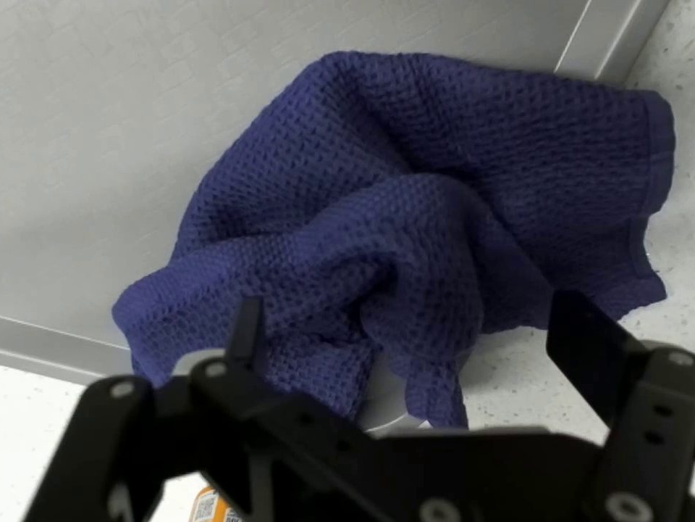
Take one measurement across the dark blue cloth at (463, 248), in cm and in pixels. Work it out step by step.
Physical size ~ 22.6 cm
Edges: (189, 203), (663, 282)
Size in pixels = sqrt((663 - 189)**2 + (282 - 203)**2) = 481 px
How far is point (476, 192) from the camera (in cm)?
22.1
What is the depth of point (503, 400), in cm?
30.2
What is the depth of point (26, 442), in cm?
34.3
